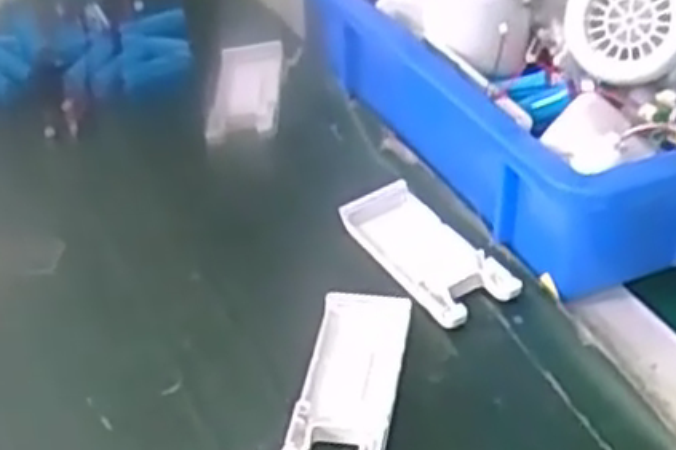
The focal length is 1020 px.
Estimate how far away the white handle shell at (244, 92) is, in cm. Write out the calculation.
Opposite edges: (230, 46), (219, 143)
Physical size ≈ 6.0 cm
Size in pixels = √((230 - 219)² + (143 - 46)²) = 98 px
Depth = focal length · physical size / size in pixels = 1020 · 6.0 / 98 = 62.4 cm
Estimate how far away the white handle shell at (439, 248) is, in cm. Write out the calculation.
Opposite edges: (387, 184), (506, 302)
Physical size ≈ 8.2 cm
Size in pixels = √((506 - 387)² + (302 - 184)²) = 168 px
Depth = focal length · physical size / size in pixels = 1020 · 8.2 / 168 = 49.8 cm
